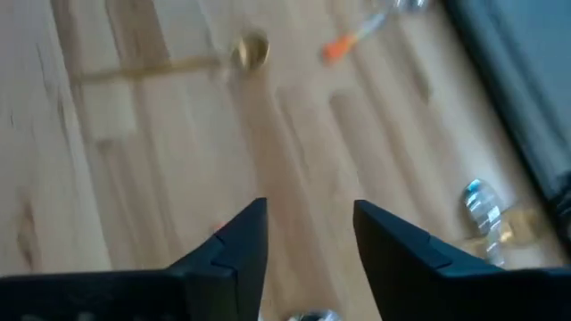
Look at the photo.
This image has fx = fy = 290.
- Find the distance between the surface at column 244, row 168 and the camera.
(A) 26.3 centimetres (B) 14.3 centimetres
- (A) 26.3 centimetres
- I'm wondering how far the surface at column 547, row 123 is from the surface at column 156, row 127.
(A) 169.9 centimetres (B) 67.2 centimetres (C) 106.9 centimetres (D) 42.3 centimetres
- (D) 42.3 centimetres
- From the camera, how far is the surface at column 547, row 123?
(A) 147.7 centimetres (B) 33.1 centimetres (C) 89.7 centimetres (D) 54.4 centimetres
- (B) 33.1 centimetres
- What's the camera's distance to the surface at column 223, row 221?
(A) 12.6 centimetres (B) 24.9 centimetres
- (B) 24.9 centimetres
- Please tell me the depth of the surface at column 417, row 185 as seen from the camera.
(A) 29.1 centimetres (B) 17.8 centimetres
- (A) 29.1 centimetres
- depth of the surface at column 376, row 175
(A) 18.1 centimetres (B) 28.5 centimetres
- (B) 28.5 centimetres
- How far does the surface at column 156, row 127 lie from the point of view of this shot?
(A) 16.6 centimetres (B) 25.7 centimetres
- (B) 25.7 centimetres
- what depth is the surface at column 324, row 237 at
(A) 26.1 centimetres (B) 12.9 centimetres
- (A) 26.1 centimetres
